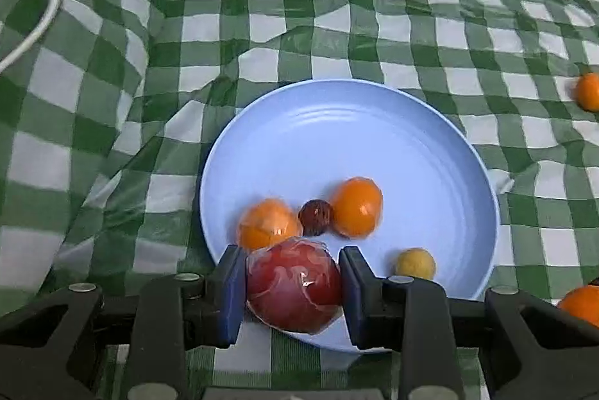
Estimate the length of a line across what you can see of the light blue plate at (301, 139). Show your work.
Physical size ≈ 20.2 cm
Opposite edges: (207, 158), (496, 202)
Size in pixels = √((496 − 207)² + (202 − 158)²) = 292 px
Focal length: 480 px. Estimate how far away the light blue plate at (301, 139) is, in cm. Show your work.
Depth = focal length × physical size / size in pixels = 480 × 20.2 / 292 = 33.2 cm
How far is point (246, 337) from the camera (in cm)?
26.7
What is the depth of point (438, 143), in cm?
34.8
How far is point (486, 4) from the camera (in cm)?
47.4
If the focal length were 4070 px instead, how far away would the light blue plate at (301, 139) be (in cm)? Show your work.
Depth = focal length × physical size / size in pixels = 4070 × 20.2 / 292 = 281.6 cm
